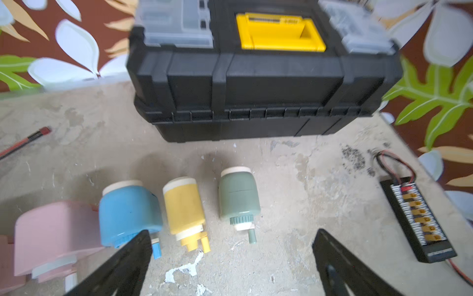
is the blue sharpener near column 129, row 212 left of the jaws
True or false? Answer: true
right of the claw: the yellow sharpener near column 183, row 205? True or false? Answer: false
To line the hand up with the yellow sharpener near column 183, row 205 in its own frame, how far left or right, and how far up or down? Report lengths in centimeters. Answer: left by 6.6 cm and down by 7.3 cm
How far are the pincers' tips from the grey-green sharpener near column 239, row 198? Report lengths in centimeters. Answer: 13.2 cm
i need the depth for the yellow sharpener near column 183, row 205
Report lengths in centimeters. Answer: 21.3 cm
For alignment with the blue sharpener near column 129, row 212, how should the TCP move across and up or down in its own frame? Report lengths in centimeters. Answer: left by 12.9 cm and down by 7.2 cm
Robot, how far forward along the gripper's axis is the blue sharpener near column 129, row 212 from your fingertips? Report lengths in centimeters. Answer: 8.3 cm
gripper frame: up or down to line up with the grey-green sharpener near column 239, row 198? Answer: down
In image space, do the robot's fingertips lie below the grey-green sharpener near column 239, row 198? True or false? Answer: true
